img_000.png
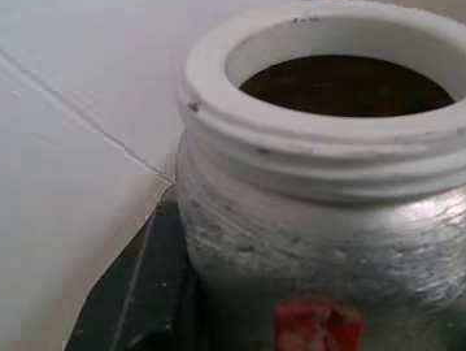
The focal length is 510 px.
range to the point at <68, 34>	22 inches.
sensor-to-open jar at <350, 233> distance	2 inches.
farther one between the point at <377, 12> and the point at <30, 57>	The point at <30, 57>.
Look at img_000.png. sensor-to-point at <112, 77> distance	23 inches.
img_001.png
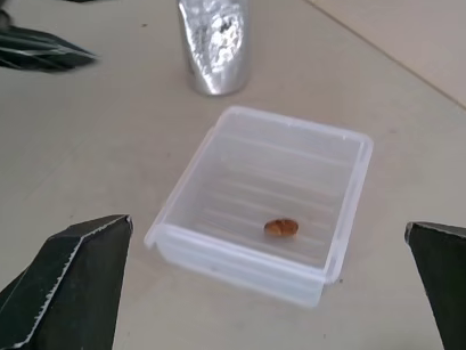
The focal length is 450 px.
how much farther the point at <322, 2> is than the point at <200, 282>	8 inches.
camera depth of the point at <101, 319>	3 inches.
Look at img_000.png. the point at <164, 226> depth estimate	3 inches.
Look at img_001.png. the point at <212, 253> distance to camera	9 inches.
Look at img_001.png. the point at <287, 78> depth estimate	15 inches.
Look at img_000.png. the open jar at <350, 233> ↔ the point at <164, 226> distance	1 inch.
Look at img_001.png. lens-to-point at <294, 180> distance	12 inches.
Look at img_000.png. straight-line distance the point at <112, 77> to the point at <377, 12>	21 inches.
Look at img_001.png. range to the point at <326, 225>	11 inches.
